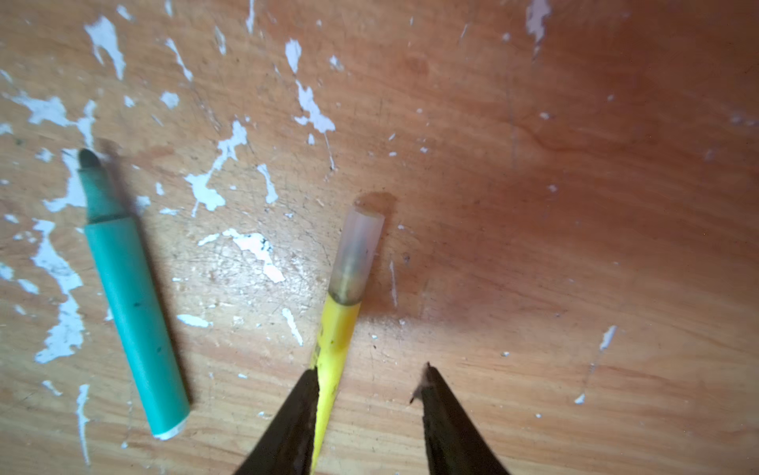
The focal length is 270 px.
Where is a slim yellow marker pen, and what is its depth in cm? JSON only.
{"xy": [362, 228], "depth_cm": 10.9}
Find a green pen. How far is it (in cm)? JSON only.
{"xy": [112, 233], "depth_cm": 10.5}
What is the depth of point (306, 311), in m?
0.124
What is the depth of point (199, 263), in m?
0.120
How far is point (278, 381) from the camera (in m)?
0.133
